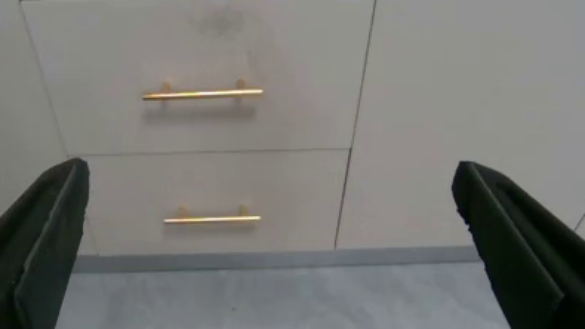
Of the surface at <542, 105> and the surface at <139, 9>, the one nearer the lens is the surface at <139, 9>.
The camera sees the surface at <539, 68> at a depth of 68 cm.
The surface at <21, 83> is at a depth of 59 cm.
Seen from the camera, the surface at <264, 180> lies at a depth of 75 cm.
Comparing the surface at <408, 297> and the surface at <474, 137>, the more distant object is the surface at <408, 297>.
The Euclidean distance from the surface at <139, 9> to the surface at <474, 137> measures 50 cm.
